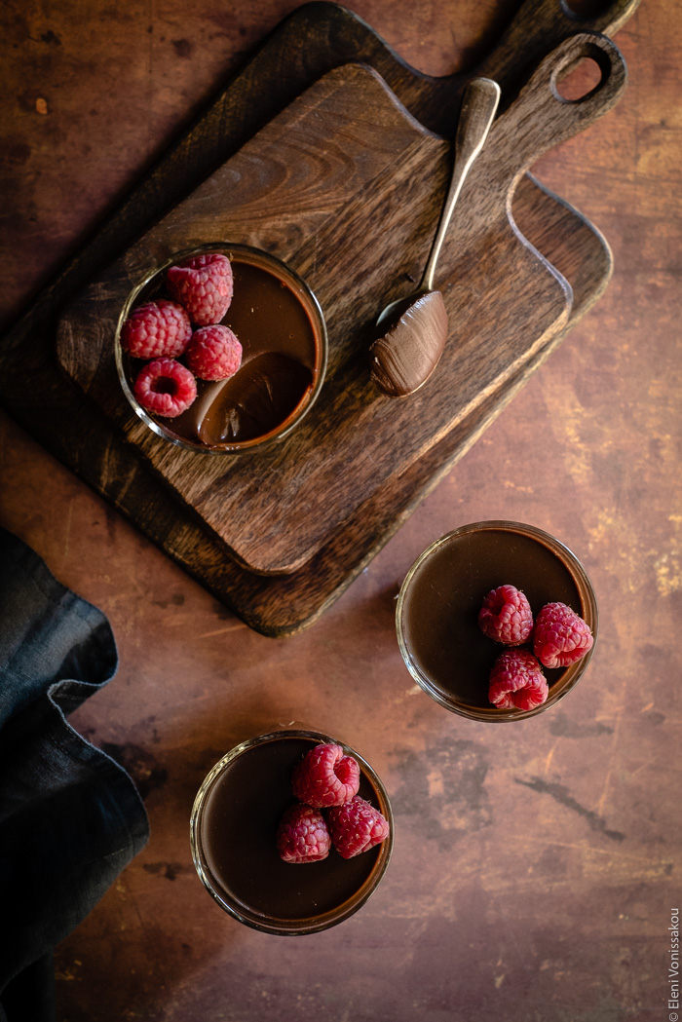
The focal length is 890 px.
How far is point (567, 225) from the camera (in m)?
0.352
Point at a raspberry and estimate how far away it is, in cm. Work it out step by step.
Position in the image: (560, 636)
Endpoints: (555, 603), (564, 666)
Size in the image = √((564 − 555)² + (666 − 603)²) = 64 px
Actual size ≈ 2.3 cm
Depth = focal length × actual size ÷ size in the image = 890 × 2.3 ÷ 64 = 32.0 cm
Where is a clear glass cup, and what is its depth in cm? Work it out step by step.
Position in the image: (270, 273)
Endpoints: (156, 433), (292, 271)
Size in the image = √((292 − 156)² + (433 − 271)²) = 212 px
Actual size ≈ 7.6 cm
Depth = focal length × actual size ÷ size in the image = 890 × 7.6 ÷ 212 = 31.9 cm
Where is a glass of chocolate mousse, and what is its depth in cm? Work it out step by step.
Position in the image: (265, 357)
Endpoints: (208, 453), (280, 261)
Size in the image = √((280 − 208)² + (453 − 261)²) = 205 px
Actual size ≈ 7.4 cm
Depth = focal length × actual size ÷ size in the image = 890 × 7.4 ÷ 205 = 32.1 cm
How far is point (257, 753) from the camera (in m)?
0.341
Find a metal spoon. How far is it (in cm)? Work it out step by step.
Position in the image: (462, 166)
Endpoints: (378, 323), (491, 80)
Size in the image = √((491 − 378)² + (323 − 80)²) = 268 px
Actual size ≈ 9.9 cm
Depth = focal length × actual size ÷ size in the image = 890 × 9.9 ÷ 268 = 32.9 cm
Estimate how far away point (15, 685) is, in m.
0.338
